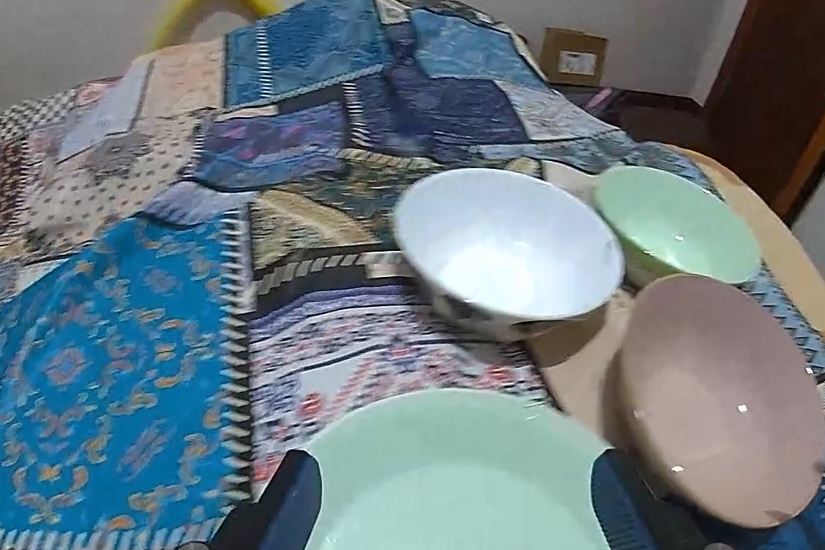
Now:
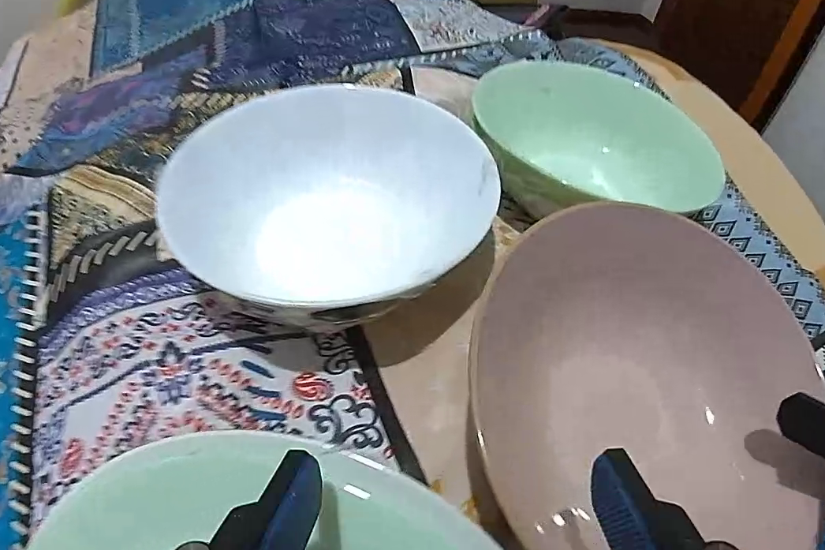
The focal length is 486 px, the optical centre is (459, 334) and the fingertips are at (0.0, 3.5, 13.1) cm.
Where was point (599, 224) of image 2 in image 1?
[688, 289]
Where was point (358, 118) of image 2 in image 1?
[519, 198]
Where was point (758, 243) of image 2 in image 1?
[781, 309]
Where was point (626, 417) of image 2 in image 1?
[698, 418]
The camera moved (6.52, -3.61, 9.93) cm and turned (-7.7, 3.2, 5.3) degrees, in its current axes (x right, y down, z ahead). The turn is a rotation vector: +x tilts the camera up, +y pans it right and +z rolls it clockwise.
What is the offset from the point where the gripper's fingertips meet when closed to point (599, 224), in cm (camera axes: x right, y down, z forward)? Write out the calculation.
Match in image 1: (688, 289)
Lens distortion: too large to triangulate
Depth by eye ~ 17.5 cm
Right of the camera ~ 5.3 cm
Down from the camera ~ -4.1 cm
From the fingertips = (right, down, depth) - fingertips = (5.3, -4.1, 17.5) - (0.0, 3.5, 13.1) = (5.3, -7.6, 4.4) cm
If I closed now, would that point be between the fingertips? no
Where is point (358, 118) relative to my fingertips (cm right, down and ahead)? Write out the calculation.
Match in image 1: (519, 198)
Lens distortion: too large to triangulate
Depth by eye ~ 22.9 cm
Right of the camera ~ -5.2 cm
Down from the camera ~ -11.1 cm
From the fingertips = (right, down, depth) - fingertips = (-5.2, -11.1, 22.9) - (0.0, 3.5, 13.1) = (-5.2, -14.6, 9.8) cm
If I closed now, would that point be between the fingertips? no
